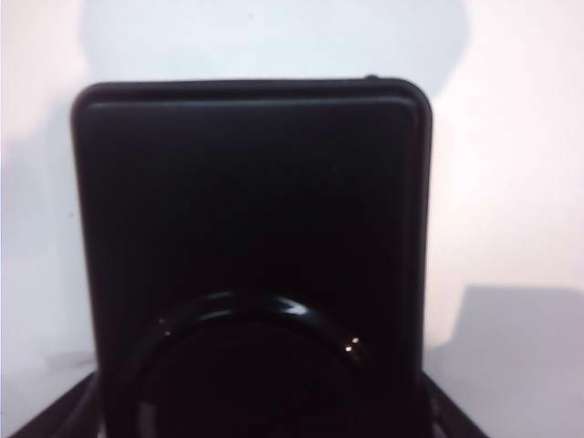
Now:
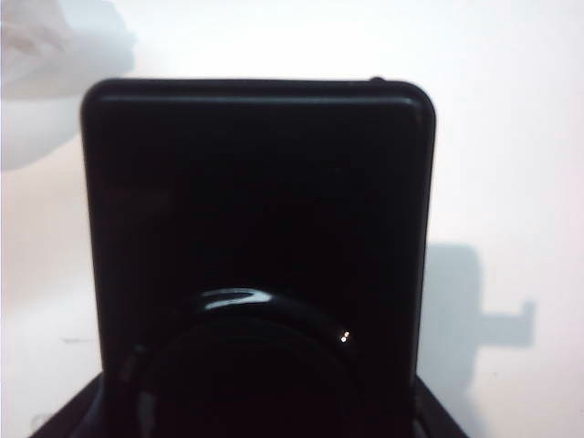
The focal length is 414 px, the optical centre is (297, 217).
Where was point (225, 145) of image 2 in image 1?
moved
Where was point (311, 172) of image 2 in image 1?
moved
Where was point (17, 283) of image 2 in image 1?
out of view
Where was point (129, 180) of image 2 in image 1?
moved
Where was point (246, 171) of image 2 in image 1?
moved
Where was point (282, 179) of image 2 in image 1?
moved
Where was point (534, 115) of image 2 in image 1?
out of view
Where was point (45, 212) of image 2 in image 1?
out of view
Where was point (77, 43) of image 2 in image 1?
out of view
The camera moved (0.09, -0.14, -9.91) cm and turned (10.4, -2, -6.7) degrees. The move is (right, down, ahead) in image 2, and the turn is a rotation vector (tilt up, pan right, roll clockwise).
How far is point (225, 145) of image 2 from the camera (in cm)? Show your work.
In image 1: it moved, so can't triangulate
Depth by eye ≈ 8.3 cm
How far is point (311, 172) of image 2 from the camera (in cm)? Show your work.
In image 1: it moved, so can't triangulate
Depth by eye ≈ 8.3 cm
